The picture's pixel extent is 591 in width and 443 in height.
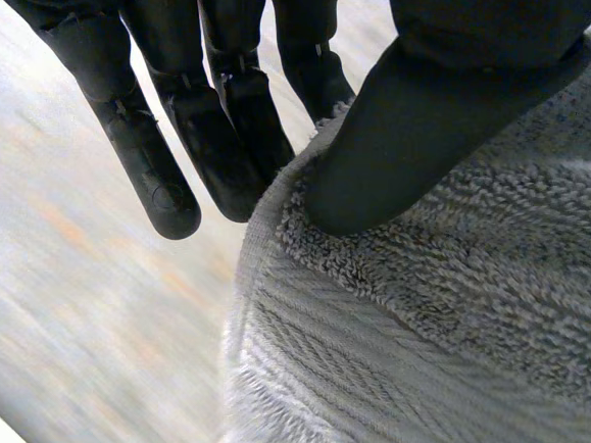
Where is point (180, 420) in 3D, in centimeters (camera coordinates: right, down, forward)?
(-14.7, 25.3, 50.2)

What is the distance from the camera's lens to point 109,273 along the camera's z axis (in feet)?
1.715

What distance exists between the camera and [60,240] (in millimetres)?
526

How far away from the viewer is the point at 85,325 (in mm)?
512

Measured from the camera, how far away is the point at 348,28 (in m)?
0.591

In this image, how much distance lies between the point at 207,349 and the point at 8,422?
0.262 meters

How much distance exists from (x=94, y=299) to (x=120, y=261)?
59 millimetres

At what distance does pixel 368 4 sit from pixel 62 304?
604 millimetres

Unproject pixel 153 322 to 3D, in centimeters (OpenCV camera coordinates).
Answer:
(-18.5, 13.1, 51.7)

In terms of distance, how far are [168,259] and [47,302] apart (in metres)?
0.166

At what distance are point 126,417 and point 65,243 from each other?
9.44 inches

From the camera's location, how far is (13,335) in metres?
0.506

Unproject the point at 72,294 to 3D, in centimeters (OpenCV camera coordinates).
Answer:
(-29.2, 9.6, 51.7)

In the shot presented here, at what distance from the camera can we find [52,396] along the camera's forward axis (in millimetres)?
497

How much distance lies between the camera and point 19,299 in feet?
1.681

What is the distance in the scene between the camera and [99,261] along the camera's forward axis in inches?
20.64

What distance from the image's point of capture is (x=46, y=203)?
1.746 feet

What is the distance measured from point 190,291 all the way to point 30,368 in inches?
8.82
